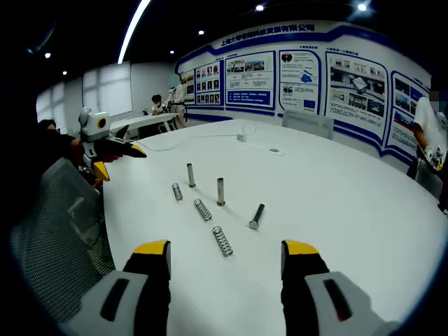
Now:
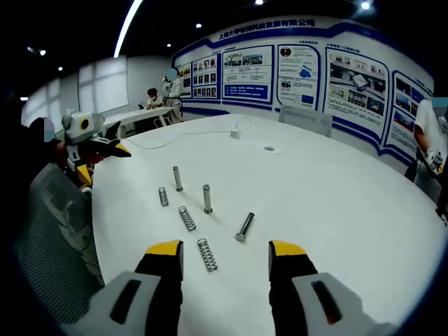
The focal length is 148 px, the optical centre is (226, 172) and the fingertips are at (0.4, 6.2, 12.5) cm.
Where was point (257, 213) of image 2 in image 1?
[266, 205]
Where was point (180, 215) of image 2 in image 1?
[195, 207]
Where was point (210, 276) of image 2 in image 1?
[225, 261]
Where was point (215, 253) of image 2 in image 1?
[230, 240]
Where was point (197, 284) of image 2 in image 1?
[209, 271]
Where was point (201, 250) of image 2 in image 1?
[216, 237]
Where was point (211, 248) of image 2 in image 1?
[226, 235]
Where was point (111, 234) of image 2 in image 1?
[125, 228]
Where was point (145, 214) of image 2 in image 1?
[160, 208]
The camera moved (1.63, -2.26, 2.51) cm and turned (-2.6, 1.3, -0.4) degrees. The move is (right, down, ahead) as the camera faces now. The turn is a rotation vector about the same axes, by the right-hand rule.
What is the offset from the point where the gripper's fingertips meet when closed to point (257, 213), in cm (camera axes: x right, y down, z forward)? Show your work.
Match in image 1: (266, 205)
Lens distortion: small
With the camera's turn undone = (266, 205) rotated by (2.6, -1.3, 0.4) degrees = (262, 198)
Parallax in y = 198 - 213 = -15 px
Pixels from centre = 198 - 172 = 26 px
Depth = (focal length * move down - pixels from centre * move ahead) / parallax = (148 * (-2.26) - 26 * 2.51) / (-15) = (-334.48 - 65.26) / (-15) = -399.74 / (-15) = 26.6 cm
Right of the camera ~ 5.7 cm
Down from the camera ~ 7.7 cm
From the fingertips = (right, down, depth) - fingertips = (5.7, 7.7, 26.6) - (0.4, 6.2, 12.5) = (5.3, 1.5, 14.1) cm
Is that point where the fingertips would close? no
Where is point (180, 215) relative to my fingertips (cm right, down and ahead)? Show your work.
Match in image 1: (195, 207)
Lens distortion: too large to triangulate
Depth ~ 25.9 cm
Right of the camera ~ -8.7 cm
Down from the camera ~ 7.9 cm
From the fingertips = (right, down, depth) - fingertips = (-8.7, 7.9, 25.9) - (0.4, 6.2, 12.5) = (-9.1, 1.7, 13.4) cm
Is that point where the fingertips would close? no
